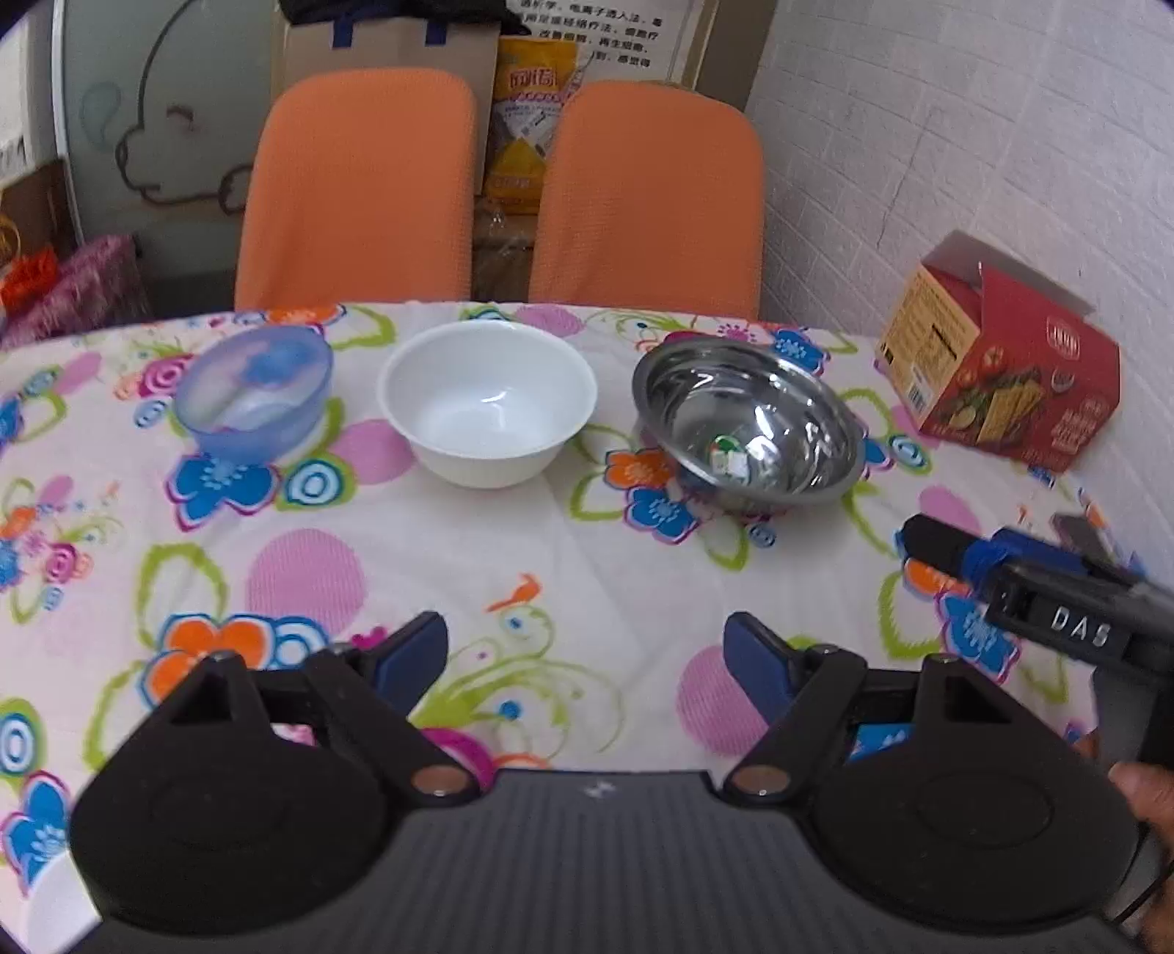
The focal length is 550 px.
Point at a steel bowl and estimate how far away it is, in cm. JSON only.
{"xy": [760, 439], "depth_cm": 34.3}
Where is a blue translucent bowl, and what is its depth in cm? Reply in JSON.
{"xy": [250, 398], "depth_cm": 30.2}
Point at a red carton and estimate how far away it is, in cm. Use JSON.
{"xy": [992, 356], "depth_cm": 34.7}
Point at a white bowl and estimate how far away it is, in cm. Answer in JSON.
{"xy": [486, 402], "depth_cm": 32.9}
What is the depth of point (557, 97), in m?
0.935
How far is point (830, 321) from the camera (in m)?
0.871
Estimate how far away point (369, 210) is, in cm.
66.7
